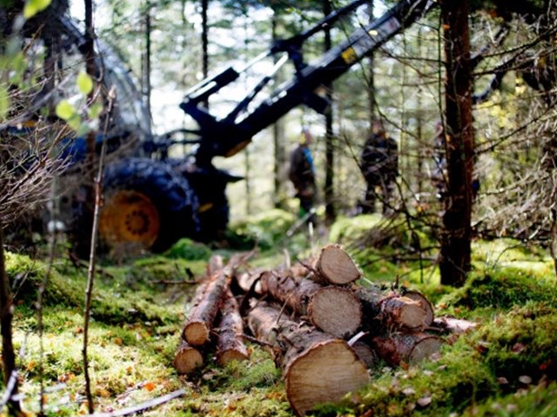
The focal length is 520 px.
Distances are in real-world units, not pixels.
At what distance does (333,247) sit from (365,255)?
3814 mm

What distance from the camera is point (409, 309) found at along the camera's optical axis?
14.4 ft

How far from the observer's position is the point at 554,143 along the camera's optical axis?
24.6ft

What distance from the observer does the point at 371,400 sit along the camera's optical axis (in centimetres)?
341

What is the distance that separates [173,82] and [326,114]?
9.99m

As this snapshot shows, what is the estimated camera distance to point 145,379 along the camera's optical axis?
4.74 metres

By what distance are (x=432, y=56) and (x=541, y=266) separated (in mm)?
3434

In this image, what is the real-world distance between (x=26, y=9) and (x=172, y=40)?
14932 millimetres

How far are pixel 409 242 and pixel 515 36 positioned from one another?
3338 mm

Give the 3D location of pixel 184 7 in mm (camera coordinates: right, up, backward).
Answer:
(-2628, 5655, -14529)

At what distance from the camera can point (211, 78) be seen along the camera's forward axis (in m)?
10.3

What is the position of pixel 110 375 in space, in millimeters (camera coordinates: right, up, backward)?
(-1504, -1500, -4607)

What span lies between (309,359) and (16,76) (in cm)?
252

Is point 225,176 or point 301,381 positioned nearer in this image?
point 301,381

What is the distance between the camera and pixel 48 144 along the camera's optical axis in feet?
15.5

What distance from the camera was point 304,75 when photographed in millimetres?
10277

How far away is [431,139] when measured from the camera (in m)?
8.06

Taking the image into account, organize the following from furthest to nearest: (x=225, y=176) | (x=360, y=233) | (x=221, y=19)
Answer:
1. (x=221, y=19)
2. (x=225, y=176)
3. (x=360, y=233)

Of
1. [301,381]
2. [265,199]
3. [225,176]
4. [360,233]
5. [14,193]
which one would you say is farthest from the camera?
[265,199]

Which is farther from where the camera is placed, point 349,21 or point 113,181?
point 113,181

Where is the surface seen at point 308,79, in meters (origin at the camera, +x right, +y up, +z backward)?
(0.60, 2.57, -10.28)

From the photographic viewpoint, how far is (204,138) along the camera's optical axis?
11860 millimetres
